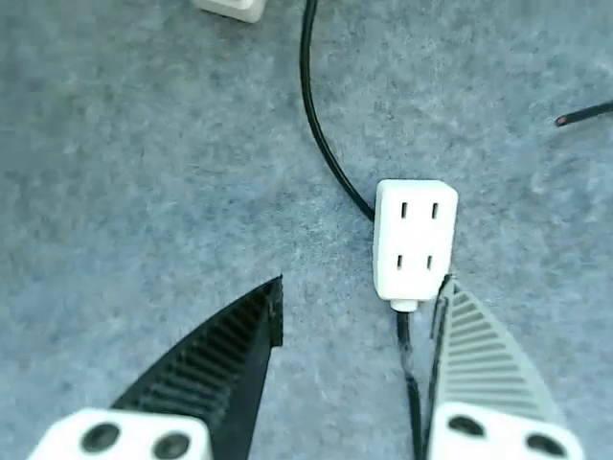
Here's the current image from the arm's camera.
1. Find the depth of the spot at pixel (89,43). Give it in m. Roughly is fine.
approx. 0.19 m
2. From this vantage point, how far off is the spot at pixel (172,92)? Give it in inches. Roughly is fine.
approx. 8 in
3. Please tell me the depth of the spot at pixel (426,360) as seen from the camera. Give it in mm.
approx. 204 mm
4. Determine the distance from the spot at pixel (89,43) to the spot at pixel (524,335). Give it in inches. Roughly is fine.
approx. 9 in
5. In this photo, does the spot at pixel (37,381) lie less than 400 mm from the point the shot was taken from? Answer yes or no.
yes
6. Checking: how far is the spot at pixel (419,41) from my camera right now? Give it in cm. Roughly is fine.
approx. 18 cm
